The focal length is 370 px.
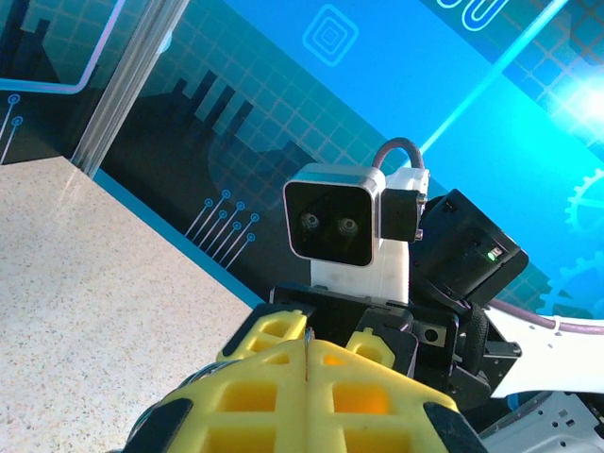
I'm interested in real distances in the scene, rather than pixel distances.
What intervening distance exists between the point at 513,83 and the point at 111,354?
0.708 metres

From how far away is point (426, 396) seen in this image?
0.064 metres

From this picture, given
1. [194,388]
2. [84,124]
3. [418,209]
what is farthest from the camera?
[84,124]

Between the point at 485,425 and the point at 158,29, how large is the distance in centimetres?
101.8

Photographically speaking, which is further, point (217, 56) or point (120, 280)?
point (217, 56)

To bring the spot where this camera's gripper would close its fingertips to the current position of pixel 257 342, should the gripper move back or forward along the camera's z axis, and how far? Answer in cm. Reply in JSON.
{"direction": "forward", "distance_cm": 5.5}

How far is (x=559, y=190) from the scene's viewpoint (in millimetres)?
613

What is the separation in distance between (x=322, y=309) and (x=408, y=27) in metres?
0.562

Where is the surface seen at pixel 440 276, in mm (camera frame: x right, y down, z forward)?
(86, 31, 228)

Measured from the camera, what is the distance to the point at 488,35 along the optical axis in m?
0.564

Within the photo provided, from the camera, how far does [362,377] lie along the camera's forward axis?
71mm

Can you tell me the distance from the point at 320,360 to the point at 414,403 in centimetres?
2.2

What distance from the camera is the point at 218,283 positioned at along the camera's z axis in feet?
2.357

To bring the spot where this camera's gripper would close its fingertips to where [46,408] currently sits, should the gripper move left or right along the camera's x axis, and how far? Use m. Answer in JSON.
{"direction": "left", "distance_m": 0.267}

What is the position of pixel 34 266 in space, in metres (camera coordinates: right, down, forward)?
(-0.361, 0.055, 0.490)

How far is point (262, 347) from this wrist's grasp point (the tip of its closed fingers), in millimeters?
59

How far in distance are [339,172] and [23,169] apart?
66.3cm

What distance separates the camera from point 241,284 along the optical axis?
784 mm

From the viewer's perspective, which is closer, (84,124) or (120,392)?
(120,392)

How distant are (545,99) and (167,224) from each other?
727mm

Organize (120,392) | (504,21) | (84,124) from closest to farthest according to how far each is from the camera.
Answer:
1. (120,392)
2. (504,21)
3. (84,124)

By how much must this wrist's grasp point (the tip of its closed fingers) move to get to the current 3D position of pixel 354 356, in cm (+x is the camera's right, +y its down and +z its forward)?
(1.0, -0.6, -1.2)

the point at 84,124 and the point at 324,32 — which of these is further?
the point at 84,124

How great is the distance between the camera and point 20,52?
0.486 metres

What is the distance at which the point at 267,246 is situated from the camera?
75.0 cm

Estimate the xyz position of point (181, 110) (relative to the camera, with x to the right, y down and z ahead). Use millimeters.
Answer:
(-230, -220, 699)

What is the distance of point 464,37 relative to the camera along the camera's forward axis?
1.873 feet
